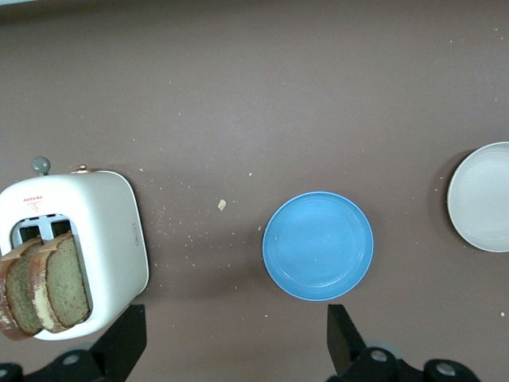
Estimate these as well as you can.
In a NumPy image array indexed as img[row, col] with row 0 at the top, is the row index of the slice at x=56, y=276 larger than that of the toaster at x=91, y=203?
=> yes
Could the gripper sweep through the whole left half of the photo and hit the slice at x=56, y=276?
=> yes
